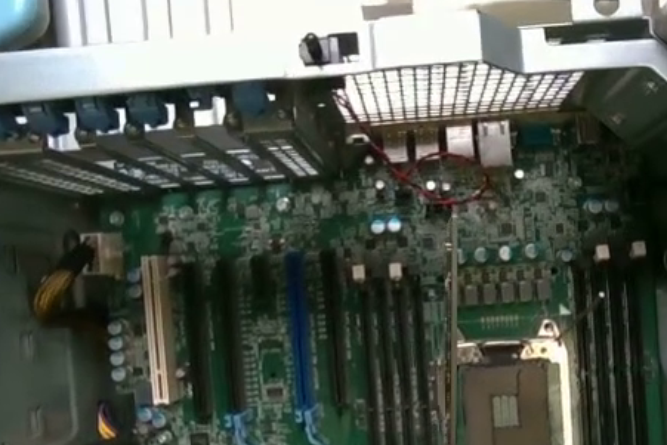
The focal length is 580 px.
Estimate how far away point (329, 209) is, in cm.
34.5
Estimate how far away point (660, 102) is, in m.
0.228
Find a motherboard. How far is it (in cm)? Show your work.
Position in the image: (306, 436)
Edges: (128, 397), (656, 339)
Size in pixels = √((656 − 128)² + (397 − 339)²) = 531 px
True size ≈ 31.6 cm
Distance from the camera = focal length × true size ÷ size in pixels = 580 × 31.6 ÷ 531 = 34.5 cm
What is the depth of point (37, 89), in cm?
19.3
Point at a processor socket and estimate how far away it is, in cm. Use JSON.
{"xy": [509, 414], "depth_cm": 34.3}
